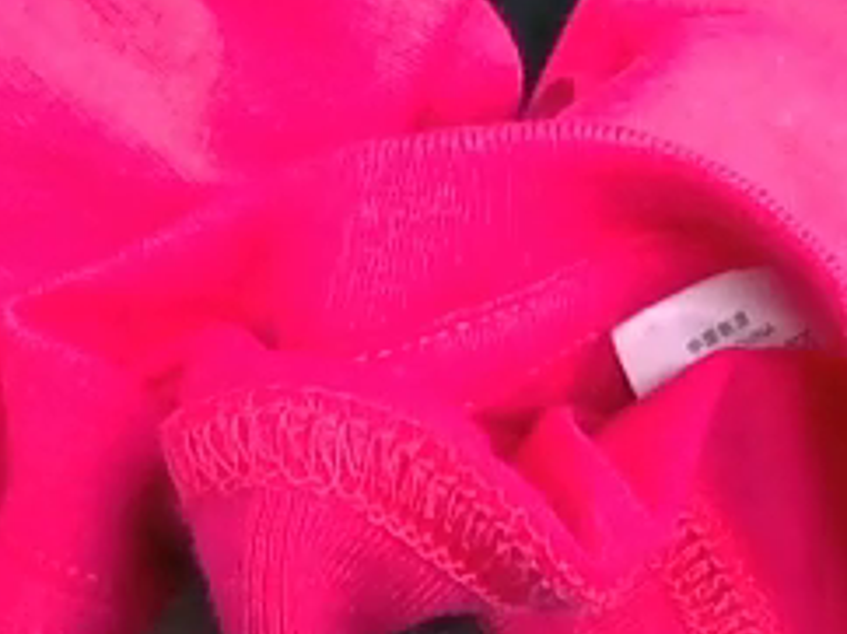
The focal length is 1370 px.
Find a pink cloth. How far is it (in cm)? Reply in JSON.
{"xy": [47, 215], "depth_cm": 12.6}
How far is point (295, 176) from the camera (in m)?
0.125
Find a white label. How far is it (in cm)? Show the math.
Position in the image: (740, 309)
Opposite edges: (617, 355), (797, 298)
Apparent size = sqrt((797 - 617)**2 + (355 - 298)**2) = 189 px
Real size ~ 1.9 cm
Depth = focal length * real size / apparent size = 1370 * 1.9 / 189 = 13.8 cm
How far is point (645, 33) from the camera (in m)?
0.167
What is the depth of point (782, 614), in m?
0.139
